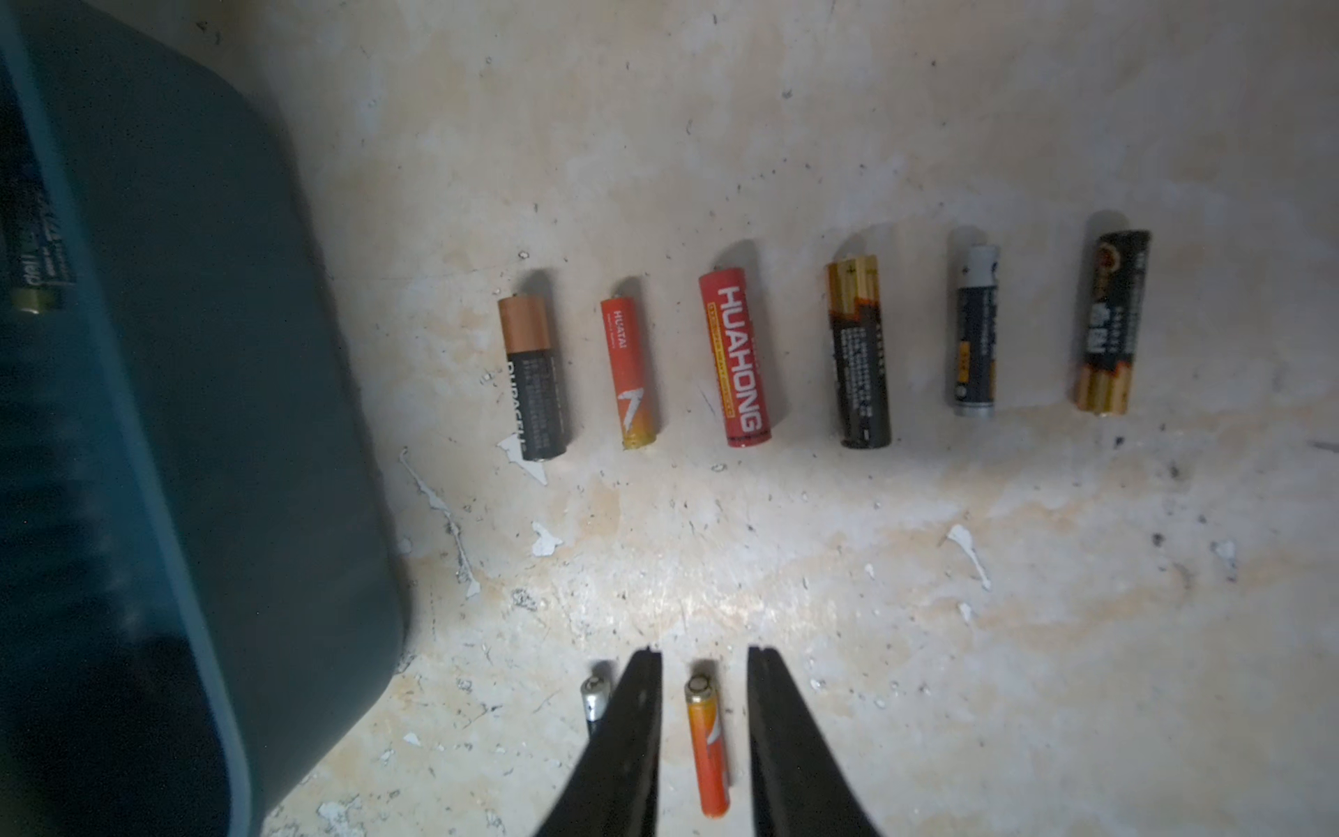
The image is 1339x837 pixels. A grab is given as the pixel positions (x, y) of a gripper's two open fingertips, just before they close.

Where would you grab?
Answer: [[1038, 329], [1172, 329]]

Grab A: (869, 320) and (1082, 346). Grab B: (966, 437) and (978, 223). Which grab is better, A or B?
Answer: B

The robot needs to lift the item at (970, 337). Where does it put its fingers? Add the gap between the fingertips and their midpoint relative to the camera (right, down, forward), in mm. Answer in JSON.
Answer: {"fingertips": [[909, 334], [1032, 331]], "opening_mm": 31, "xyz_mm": [80, -20, 130]}

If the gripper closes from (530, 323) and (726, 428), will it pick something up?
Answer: No

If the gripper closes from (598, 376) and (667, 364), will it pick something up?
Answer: Yes

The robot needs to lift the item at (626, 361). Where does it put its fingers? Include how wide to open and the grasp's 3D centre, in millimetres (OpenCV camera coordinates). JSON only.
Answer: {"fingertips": [[585, 381], [681, 365]], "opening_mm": 32, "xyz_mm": [-15, -11, 148]}

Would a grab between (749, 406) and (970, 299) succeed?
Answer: No

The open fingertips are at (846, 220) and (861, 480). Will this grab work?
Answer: Yes

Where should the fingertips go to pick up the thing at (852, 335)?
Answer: [[789, 362], [921, 345]]

